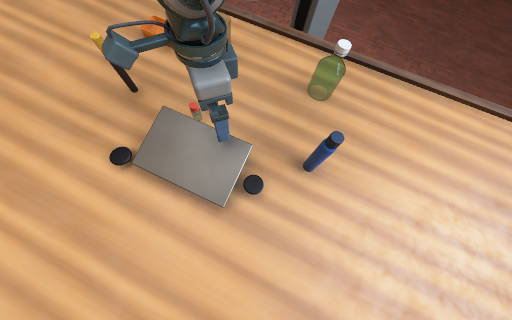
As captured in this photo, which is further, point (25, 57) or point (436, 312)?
point (25, 57)

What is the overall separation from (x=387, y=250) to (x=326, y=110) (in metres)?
0.32

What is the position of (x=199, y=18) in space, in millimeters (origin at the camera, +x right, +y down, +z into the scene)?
(-55, -137, 179)

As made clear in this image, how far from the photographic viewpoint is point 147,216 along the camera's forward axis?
1.108ft

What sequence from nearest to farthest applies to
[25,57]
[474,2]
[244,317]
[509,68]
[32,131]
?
[244,317] → [32,131] → [25,57] → [509,68] → [474,2]

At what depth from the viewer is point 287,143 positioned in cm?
41.7

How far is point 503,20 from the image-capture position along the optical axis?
2.02 meters

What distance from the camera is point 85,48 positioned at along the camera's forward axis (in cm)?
47.5

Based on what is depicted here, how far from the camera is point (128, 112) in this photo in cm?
41.5

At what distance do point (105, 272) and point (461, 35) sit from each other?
10.245ft

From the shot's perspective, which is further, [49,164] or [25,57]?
[25,57]

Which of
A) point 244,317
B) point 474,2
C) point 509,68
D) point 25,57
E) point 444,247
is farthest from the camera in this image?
point 474,2

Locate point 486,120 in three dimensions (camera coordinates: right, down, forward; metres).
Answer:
(0.610, -0.105, 0.489)

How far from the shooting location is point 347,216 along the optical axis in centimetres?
36.6

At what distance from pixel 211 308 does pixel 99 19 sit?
2.508 ft

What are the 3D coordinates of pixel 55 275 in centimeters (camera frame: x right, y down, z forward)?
(-32.0, 18.4, 29.5)

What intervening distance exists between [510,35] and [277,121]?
126.59 inches

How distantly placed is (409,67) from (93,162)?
7.319 feet

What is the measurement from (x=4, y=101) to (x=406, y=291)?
0.89 meters

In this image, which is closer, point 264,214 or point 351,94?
point 264,214

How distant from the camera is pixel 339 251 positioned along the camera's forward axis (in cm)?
34.0

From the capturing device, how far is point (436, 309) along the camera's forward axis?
1.042 feet

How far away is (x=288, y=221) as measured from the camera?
1.159ft
